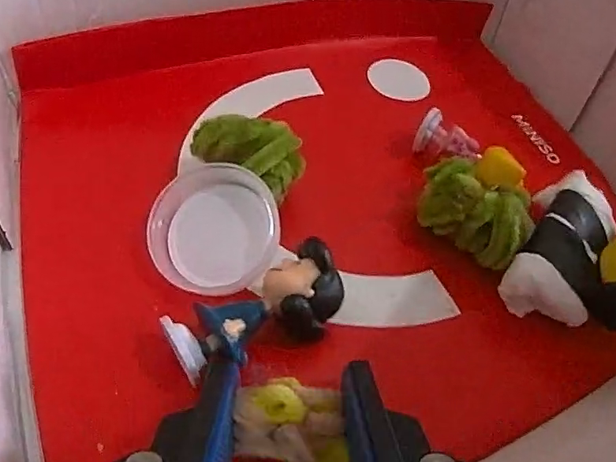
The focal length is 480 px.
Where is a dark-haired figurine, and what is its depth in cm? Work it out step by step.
Location: (304, 290)
Edges: (179, 361), (339, 274)
Size in pixels = sqrt((339 - 179)**2 + (361 - 274)**2) = 182 px
Actual size ~ 5.0 cm
Distance from the camera = focal length * actual size / size in pixels = 480 * 5.0 / 182 = 13.2 cm
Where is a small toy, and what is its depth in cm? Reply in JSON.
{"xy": [286, 422], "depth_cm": 10.7}
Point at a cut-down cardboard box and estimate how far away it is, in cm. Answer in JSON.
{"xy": [597, 23], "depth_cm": 18.7}
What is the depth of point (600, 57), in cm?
19.3
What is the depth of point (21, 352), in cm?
12.9
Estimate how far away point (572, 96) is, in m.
0.22
